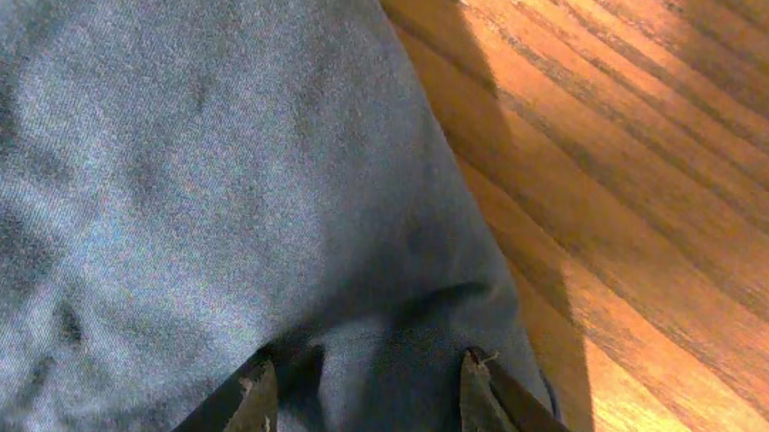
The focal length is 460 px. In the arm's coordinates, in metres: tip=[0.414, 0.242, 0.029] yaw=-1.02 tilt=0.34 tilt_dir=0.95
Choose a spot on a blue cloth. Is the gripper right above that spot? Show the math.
Blue cloth: pixel (171, 178)
Where the gripper would land: (372, 360)
Gap right in the picture ≈ -0.049 m
Gap up in the picture ≈ 0.043 m
Picture right, in the arm's axes = (cos(yaw), sin(yaw)) = (cos(-1.02), sin(-1.02)) = (0.523, -0.852)
Picture up, in the arm's axes = (-sin(yaw), cos(yaw)) = (0.852, 0.523)
Move = gap right × picture right + gap up × picture up = -0.049 × (0.523, -0.852) + 0.043 × (0.852, 0.523) = (0.011, 0.064) m
Goal = tip + move = (0.414, 0.242) + (0.011, 0.064) = (0.425, 0.306) m
Distance to move = √(0.011² + 0.064²) = 0.065 m
Lined up (within 0.02 m)? 0.065 ≥ 0.02, so no
